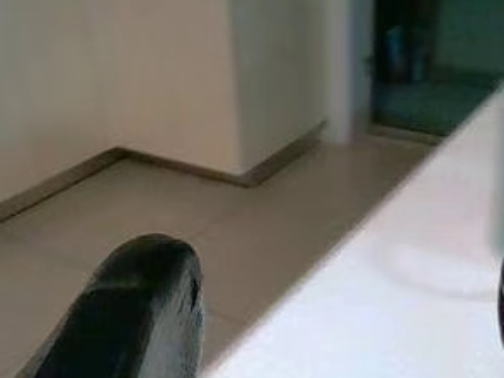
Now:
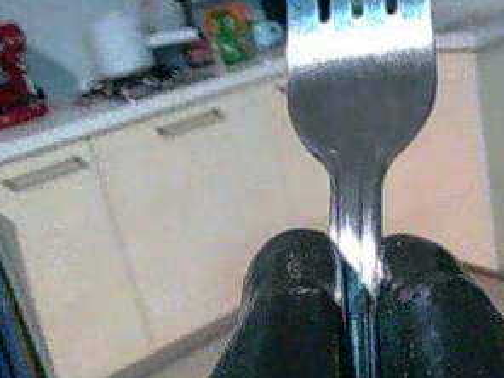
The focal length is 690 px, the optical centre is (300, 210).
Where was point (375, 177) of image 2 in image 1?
moved
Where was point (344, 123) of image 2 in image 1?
moved
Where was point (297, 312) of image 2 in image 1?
on the gripper
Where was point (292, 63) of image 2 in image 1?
moved
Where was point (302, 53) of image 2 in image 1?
moved
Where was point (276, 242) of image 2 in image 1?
on the gripper
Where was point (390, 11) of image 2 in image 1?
moved
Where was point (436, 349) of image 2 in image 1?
on the gripper
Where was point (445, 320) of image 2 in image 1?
on the gripper
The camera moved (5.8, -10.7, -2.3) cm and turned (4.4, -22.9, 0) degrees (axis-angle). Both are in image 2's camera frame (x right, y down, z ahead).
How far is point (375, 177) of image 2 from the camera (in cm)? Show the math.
In image 1: it moved, so can't triangulate
Depth by eye ≈ 10.6 cm
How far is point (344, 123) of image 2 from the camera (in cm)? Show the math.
In image 1: it moved, so can't triangulate
Depth by eye ≈ 10.9 cm
